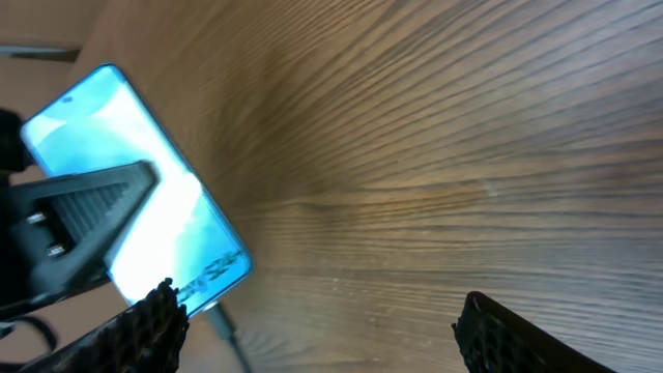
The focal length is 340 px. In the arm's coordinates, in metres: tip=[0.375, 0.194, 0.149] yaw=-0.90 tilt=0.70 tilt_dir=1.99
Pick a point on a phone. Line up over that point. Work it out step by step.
Phone: at (145, 217)
Going straight down, the gripper lands at: (487, 189)
Gap right in the image ≈ -0.154 m
Gap up in the image ≈ -0.013 m
Image right, in the arm's axes = (cos(yaw), sin(yaw)) = (cos(-0.90), sin(-0.90)) = (0.622, -0.783)
Image up, in the arm's axes = (-sin(yaw), cos(yaw)) = (0.783, 0.622)
Move = gap right · image right + gap up · image up = -0.154 · (0.622, -0.783) + (-0.013) · (0.783, 0.622) = (-0.106, 0.112) m
Target = tip + move = (0.375, 0.194) + (-0.106, 0.112) = (0.269, 0.306) m
Length of the move = √((-0.106)² + 0.112²) = 0.154 m
Already lined up (within 0.02 m)? 0.154 ≥ 0.02, so no
